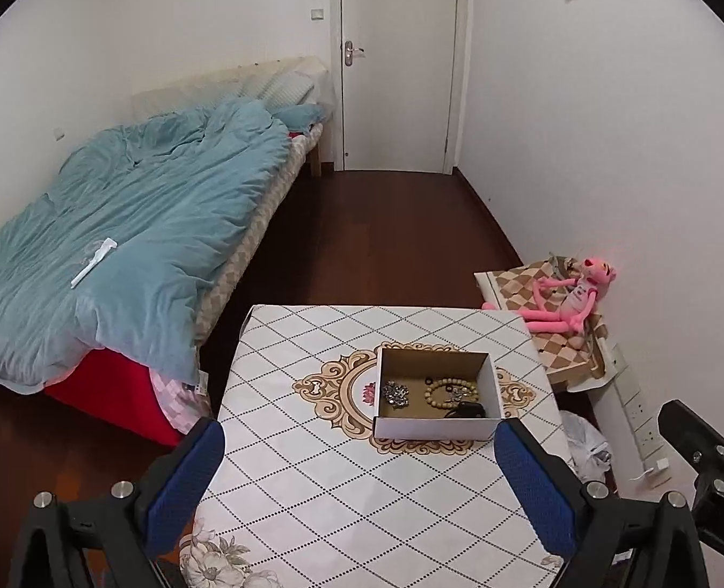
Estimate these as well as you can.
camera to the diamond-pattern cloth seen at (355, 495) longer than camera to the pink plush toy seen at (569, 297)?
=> No.
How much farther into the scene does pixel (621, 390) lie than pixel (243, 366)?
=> 17.2cm, approximately.
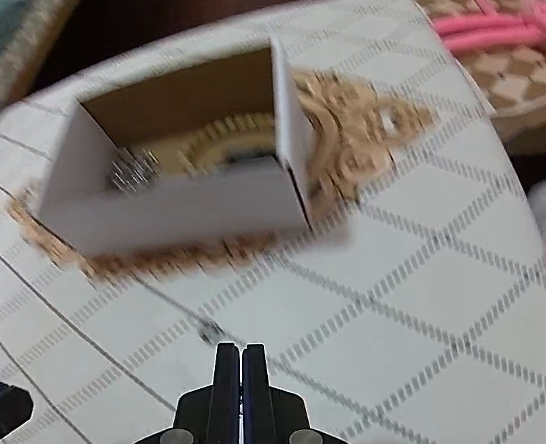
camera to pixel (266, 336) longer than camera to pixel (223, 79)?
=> No.
